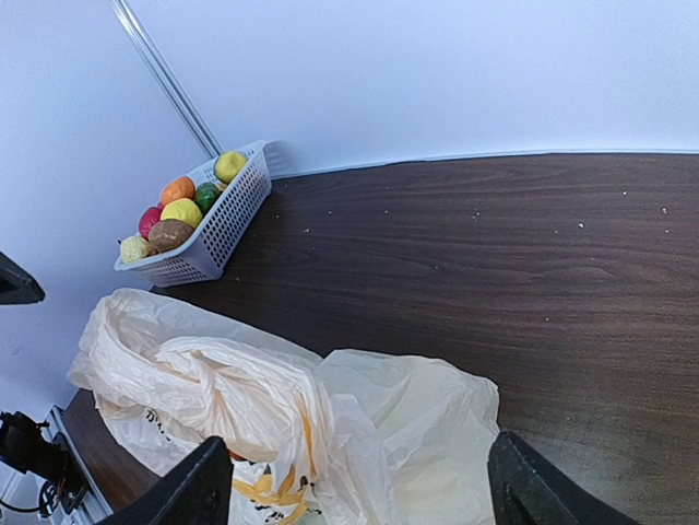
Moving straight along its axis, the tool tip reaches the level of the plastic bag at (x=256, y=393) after 0.051 m.
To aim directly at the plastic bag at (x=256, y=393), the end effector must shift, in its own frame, down.
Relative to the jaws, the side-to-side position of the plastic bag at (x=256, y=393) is 0.044 m to the left.
